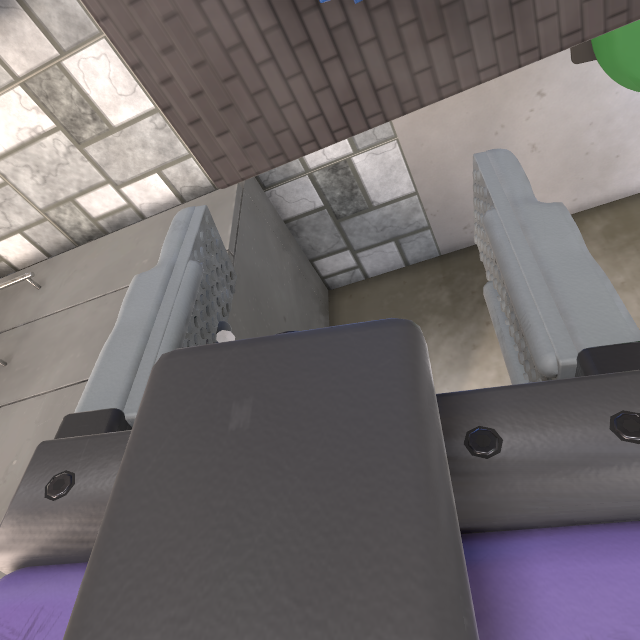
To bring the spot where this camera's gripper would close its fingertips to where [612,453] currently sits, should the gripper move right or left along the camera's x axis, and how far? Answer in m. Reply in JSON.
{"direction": "right", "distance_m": 0.028}

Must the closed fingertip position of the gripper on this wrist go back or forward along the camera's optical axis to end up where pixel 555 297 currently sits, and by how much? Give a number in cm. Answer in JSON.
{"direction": "back", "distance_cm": 6.0}

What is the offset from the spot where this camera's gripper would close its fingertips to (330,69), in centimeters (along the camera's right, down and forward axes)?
(-0.2, -8.3, 8.0)

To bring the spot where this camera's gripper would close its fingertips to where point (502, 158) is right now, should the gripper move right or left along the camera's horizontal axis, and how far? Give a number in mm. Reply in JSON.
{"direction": "right", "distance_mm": 40}

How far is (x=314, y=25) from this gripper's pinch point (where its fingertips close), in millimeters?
116

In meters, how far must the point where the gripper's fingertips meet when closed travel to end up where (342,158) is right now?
0.990

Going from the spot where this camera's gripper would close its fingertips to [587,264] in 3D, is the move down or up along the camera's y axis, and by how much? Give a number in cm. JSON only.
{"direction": "down", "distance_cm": 1.9}

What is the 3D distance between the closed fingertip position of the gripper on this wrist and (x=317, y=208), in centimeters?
106.4

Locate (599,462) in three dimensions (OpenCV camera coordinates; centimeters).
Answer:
(3.3, 1.7, 6.2)

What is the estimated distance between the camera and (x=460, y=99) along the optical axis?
3.277 ft

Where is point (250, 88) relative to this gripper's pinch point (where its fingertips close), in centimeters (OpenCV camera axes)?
(-3.9, -7.7, 8.6)

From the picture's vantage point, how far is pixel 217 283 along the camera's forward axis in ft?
0.493

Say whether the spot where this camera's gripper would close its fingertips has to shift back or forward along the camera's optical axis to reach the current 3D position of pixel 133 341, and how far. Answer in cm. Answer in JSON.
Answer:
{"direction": "back", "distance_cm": 4.3}

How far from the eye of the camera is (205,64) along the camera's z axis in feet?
0.764

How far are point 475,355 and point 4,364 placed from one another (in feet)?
3.067

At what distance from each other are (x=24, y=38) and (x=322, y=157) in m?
0.569

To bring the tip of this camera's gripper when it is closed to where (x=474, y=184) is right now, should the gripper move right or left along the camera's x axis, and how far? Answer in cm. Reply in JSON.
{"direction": "right", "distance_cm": 3.5}

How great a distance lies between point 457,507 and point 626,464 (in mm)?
20

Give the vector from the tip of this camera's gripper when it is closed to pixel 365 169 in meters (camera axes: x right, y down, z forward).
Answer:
(0.090, -0.292, 0.961)

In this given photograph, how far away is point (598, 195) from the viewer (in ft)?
3.864
